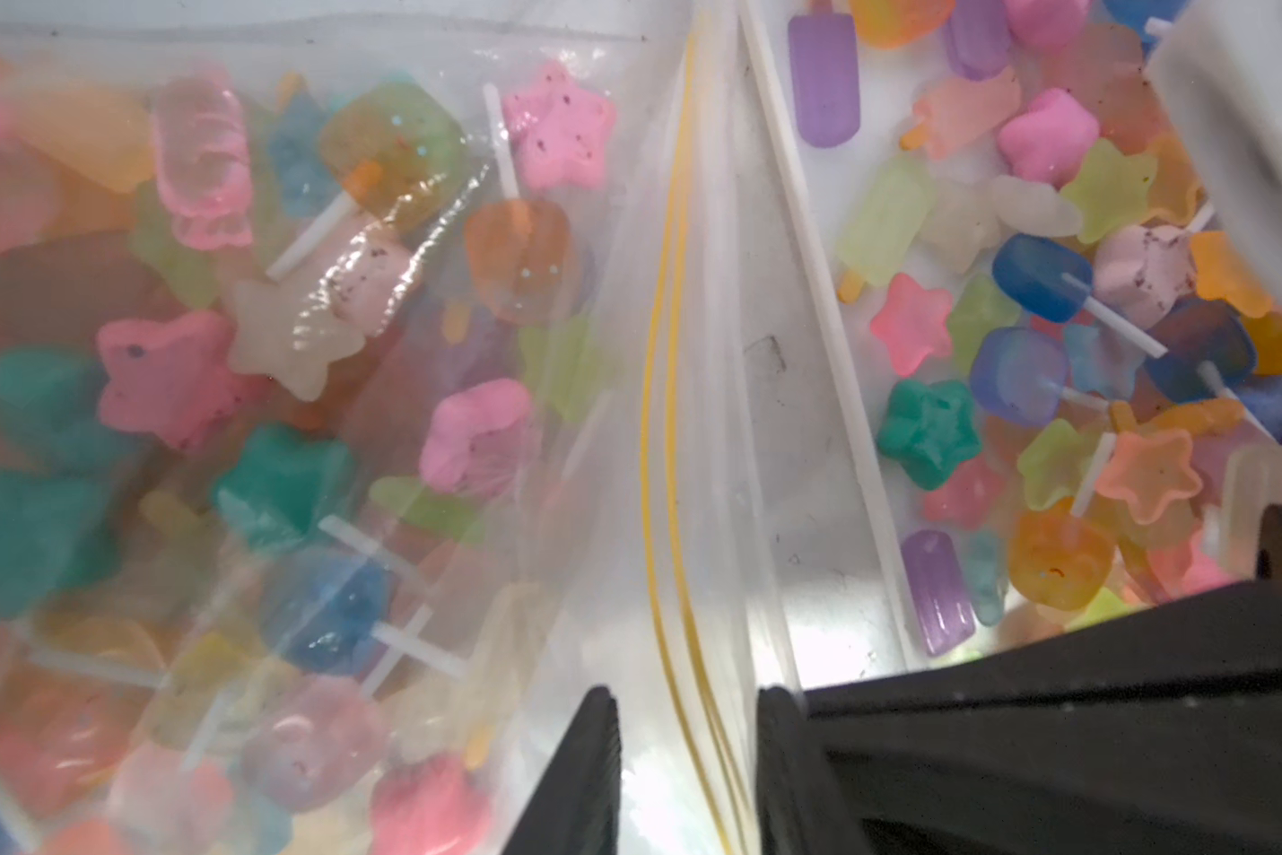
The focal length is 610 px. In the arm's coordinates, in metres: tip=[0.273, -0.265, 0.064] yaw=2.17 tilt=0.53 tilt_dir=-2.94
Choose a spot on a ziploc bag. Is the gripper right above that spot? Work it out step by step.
Ziploc bag: pixel (236, 362)
Spot straight below the gripper: (661, 625)
Error right in the image ~ -0.077 m
Error up in the image ~ 0.054 m
Image right, in the arm's axes = (cos(yaw), sin(yaw)) = (cos(2.17), sin(2.17)) = (-0.564, 0.826)
Image up, in the arm's axes = (-sin(yaw), cos(yaw)) = (-0.826, -0.564)
Move = error right * image right + error up * image up = -0.077 * (-0.564, 0.826) + 0.054 * (-0.826, -0.564) = (-0.001, -0.094) m
Target = tip + move = (0.273, -0.265) + (-0.001, -0.094) = (0.272, -0.359) m
Distance to move = sqrt((-0.001)**2 + (-0.094)**2) = 0.094 m
Lined up (within 0.02 m)? 0.094 >= 0.02, so no
